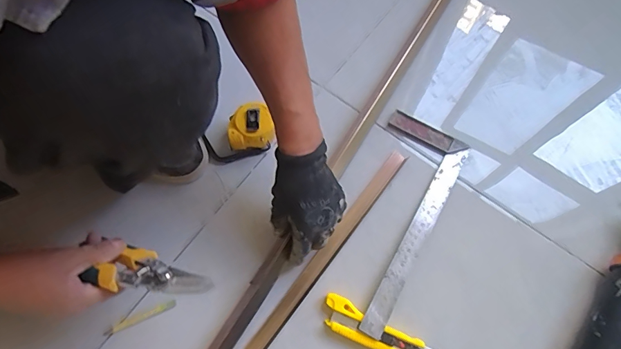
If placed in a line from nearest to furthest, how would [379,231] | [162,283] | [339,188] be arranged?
[162,283] → [339,188] → [379,231]

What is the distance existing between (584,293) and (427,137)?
0.29m

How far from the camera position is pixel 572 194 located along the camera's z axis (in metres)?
0.57

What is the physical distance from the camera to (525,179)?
0.58 metres

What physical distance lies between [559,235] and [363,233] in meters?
0.27

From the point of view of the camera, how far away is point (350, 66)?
0.64m

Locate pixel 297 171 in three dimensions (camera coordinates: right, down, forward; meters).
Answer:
(-0.015, -0.004, 0.457)

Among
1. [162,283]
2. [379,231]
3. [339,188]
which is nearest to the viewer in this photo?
[162,283]

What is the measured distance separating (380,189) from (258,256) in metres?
0.20

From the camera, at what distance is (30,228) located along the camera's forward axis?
57.4cm

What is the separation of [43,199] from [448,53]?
2.120 ft

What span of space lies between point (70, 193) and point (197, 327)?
10.95 inches

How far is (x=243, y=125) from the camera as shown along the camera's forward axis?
1.840 ft

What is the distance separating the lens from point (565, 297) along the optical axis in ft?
1.69

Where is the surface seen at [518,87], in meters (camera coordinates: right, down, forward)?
(0.318, -0.133, 0.613)

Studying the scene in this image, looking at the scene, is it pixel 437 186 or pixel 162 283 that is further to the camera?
pixel 437 186

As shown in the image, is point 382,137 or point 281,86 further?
point 382,137

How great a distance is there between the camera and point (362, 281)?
20.23 inches

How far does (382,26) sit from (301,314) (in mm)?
461

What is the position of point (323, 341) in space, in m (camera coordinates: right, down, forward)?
(0.017, 0.212, 0.507)

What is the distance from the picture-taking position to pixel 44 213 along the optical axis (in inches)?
22.87

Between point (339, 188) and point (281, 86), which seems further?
point (339, 188)

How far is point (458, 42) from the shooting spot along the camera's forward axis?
2.155ft
